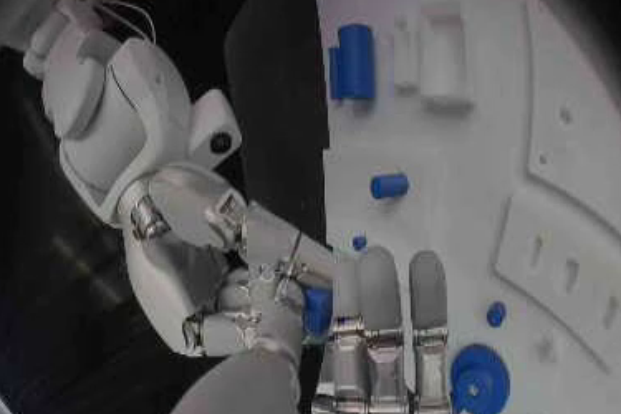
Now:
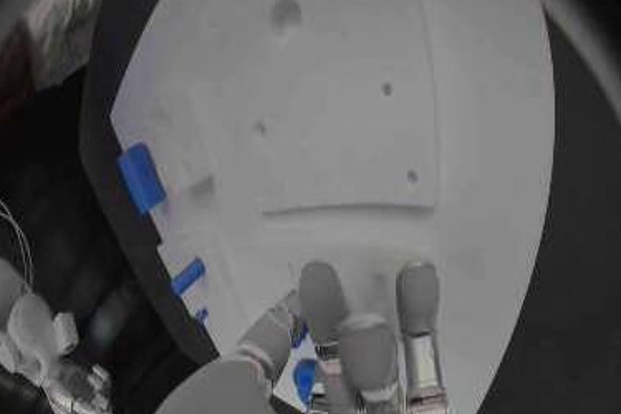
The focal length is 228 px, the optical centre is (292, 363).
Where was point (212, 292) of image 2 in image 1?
[398, 221]
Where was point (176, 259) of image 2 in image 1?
[358, 164]
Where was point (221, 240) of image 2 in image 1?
[444, 172]
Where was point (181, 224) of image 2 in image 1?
[382, 134]
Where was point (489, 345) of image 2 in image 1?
out of view
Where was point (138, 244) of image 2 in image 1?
[275, 148]
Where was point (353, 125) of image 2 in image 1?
out of view
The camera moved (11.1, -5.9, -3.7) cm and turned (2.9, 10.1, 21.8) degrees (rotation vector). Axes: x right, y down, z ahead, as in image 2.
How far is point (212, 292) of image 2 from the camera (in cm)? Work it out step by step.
Same point in image 1: (398, 221)
Lens distortion: too large to triangulate
Depth ~ 24.2 cm
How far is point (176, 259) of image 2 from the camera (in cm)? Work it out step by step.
Same point in image 1: (358, 164)
Lens distortion: too large to triangulate
Depth ~ 25.3 cm
